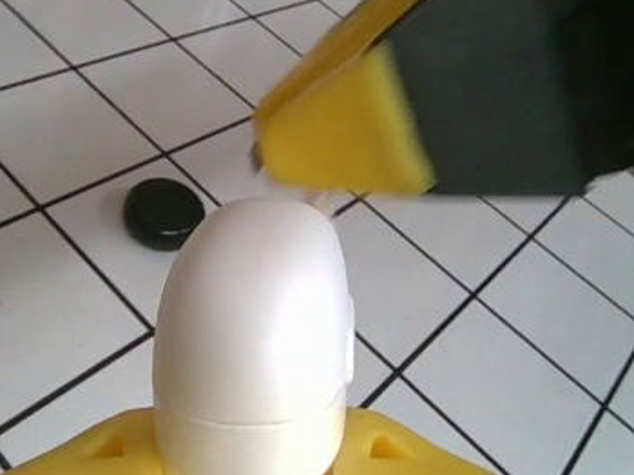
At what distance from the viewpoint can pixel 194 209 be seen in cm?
41.7

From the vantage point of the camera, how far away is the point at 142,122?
47.7 cm

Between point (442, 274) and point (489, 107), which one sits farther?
point (442, 274)

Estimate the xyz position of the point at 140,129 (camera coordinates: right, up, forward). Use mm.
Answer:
(-119, 73, 471)

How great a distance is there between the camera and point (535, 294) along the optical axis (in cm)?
51.8

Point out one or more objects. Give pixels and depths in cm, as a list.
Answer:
- white charging case [252, 321]: 7.0 cm
- small black earbud [162, 213]: 40.5 cm

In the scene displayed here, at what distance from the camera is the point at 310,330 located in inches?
2.87

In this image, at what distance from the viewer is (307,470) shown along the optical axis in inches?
2.95

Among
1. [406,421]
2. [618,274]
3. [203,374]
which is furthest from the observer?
[618,274]

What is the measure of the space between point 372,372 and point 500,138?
0.275 meters

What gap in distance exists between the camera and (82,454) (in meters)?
0.077

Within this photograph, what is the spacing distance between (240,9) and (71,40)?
0.178 meters

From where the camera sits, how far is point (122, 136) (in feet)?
1.508

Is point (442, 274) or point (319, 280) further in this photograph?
point (442, 274)

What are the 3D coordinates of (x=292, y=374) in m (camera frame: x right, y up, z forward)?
(-0.003, -0.013, 0.071)

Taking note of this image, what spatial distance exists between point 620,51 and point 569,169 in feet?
0.088

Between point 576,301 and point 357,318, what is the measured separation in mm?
183

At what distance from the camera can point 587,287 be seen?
0.547m
